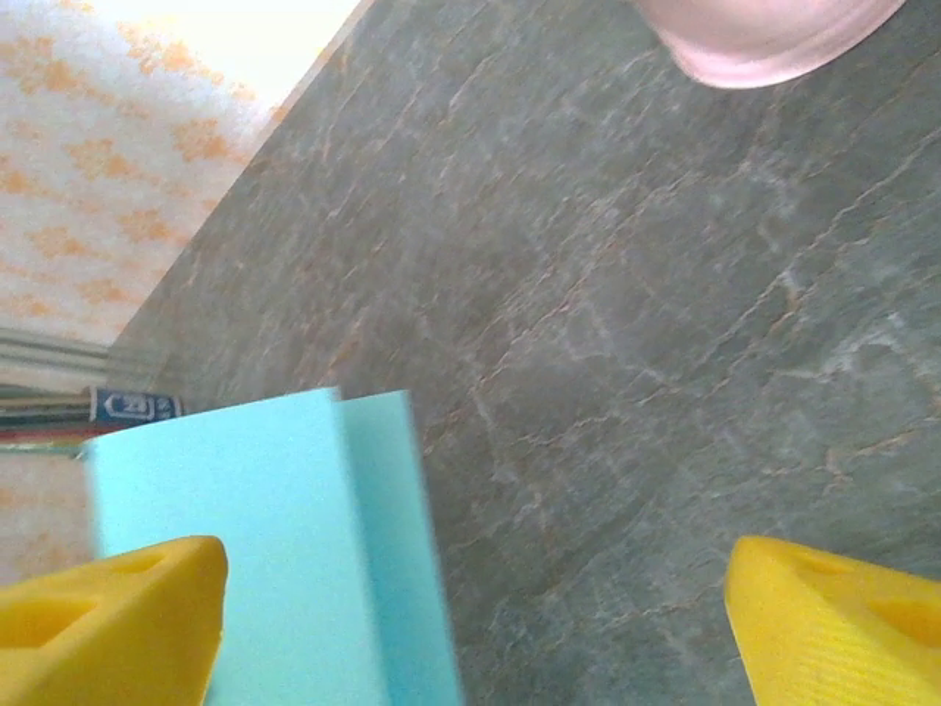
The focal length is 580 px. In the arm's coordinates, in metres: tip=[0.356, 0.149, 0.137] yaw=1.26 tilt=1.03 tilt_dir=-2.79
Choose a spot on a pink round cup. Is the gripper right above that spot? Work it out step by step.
Pink round cup: pixel (727, 43)
Spot straight below the gripper: (759, 542)
Gap right in the image ≈ 0.021 m (measured in the arm's xy plane; from this camera angle, the point appears left of the landing spot)
Gap up in the image ≈ 0.156 m
Image right, in the arm's axes = (cos(yaw), sin(yaw)) = (cos(1.26), sin(1.26)) = (0.306, 0.952)
Image up, in the arm's axes = (-sin(yaw), cos(yaw)) = (-0.952, 0.306)
Move = gap right · image right + gap up · image up = 0.021 · (0.306, 0.952) + 0.156 · (-0.952, 0.306) = (-0.142, 0.068) m
Goal = tip + move = (0.356, 0.149) + (-0.142, 0.068) = (0.214, 0.217) m
Distance to move = √((-0.142)² + 0.068²) = 0.157 m
Lined up (within 0.02 m)? 0.157 ≥ 0.02, so no
